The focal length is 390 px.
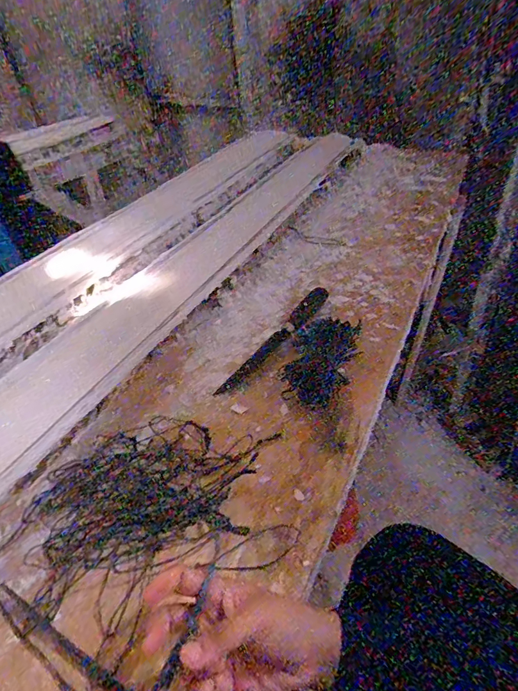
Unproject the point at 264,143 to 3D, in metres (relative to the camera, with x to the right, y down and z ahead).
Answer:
(0.014, -0.537, 1.045)

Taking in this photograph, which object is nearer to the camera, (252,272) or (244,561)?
(244,561)

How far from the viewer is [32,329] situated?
59.2 centimetres

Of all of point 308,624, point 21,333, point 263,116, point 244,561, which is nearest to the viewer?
point 308,624

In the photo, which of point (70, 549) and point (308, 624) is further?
point (70, 549)

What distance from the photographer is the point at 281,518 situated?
0.393 meters

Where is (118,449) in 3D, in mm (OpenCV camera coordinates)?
(-159, 118, 448)

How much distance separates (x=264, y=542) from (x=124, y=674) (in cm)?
14.6

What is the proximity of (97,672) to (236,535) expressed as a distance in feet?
0.478

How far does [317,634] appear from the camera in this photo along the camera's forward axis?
0.320m

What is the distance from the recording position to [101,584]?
0.351 meters

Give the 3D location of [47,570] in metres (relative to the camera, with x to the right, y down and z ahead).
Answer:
(-0.195, 0.207, 0.362)

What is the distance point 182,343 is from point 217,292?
0.427 feet

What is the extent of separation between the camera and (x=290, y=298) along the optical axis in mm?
696

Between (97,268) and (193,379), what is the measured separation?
29.7 cm

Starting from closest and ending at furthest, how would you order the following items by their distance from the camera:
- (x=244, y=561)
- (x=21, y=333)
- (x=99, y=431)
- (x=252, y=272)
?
(x=244, y=561) → (x=99, y=431) → (x=21, y=333) → (x=252, y=272)

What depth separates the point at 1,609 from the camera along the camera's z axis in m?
0.341

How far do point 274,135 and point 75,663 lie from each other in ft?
3.525

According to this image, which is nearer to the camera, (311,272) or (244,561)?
(244,561)

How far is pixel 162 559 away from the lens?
0.363m

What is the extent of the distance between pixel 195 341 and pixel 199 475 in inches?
9.42

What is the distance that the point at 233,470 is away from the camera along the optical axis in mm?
431

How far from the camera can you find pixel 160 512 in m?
0.393
